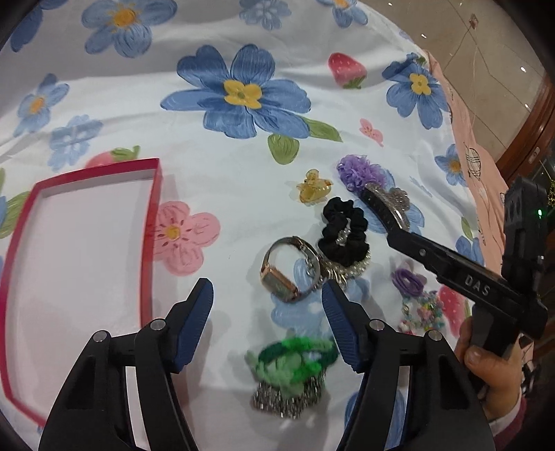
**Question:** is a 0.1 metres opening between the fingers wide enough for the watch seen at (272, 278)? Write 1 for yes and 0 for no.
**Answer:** 1

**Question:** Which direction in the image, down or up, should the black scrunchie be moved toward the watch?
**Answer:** down

